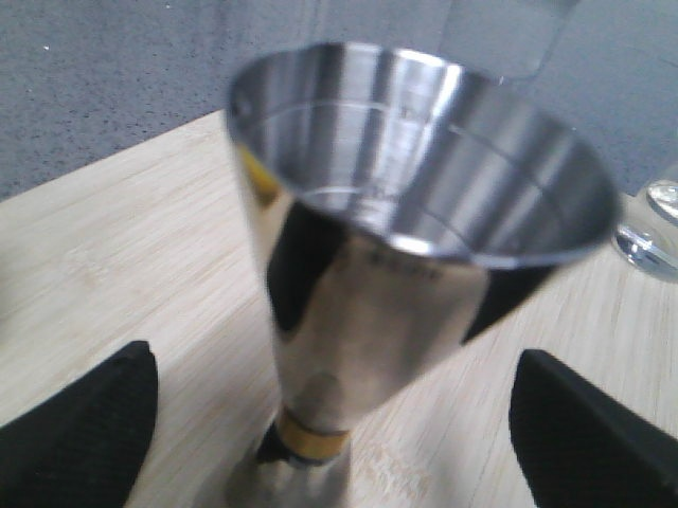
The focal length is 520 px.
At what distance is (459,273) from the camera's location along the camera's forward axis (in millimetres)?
46

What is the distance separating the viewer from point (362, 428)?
160 millimetres

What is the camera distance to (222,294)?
0.614ft

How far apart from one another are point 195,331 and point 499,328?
115 millimetres

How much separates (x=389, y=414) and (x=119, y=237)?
117 millimetres

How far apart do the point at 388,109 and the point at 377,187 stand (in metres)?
0.01

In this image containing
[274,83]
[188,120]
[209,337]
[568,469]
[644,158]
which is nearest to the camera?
[274,83]

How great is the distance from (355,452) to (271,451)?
5.7 cm

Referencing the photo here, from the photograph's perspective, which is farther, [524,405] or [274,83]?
[524,405]

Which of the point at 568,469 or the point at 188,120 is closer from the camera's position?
the point at 568,469

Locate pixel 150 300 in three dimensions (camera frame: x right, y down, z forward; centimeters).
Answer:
(-6.4, 2.3, 17.8)

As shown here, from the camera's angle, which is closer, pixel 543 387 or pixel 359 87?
pixel 359 87

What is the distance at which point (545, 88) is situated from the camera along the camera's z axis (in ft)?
1.60

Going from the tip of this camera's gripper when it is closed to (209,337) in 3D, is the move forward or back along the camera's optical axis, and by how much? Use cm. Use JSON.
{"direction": "forward", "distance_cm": 5.6}

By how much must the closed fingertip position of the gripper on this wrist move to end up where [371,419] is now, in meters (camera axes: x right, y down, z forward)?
(0.010, 0.025, 0.046)

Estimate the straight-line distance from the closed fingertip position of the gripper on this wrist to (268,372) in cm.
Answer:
5.6

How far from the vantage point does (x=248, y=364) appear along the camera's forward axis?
0.17m

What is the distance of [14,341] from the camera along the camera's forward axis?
155mm

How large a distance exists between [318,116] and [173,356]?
11.5 cm

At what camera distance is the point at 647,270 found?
0.846ft

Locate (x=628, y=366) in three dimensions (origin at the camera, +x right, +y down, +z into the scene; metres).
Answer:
(0.112, 0.052, 0.205)

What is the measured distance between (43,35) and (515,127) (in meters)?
0.36

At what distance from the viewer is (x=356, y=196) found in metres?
0.08

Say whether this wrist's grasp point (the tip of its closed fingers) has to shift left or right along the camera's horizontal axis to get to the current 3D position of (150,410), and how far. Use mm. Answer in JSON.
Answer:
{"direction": "left", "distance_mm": 38}

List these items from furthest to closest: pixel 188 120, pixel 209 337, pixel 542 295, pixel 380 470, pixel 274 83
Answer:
pixel 188 120 > pixel 542 295 > pixel 209 337 > pixel 380 470 > pixel 274 83

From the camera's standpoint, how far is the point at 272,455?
103 mm

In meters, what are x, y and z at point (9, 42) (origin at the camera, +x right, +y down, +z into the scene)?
(-0.202, -0.116, 0.322)
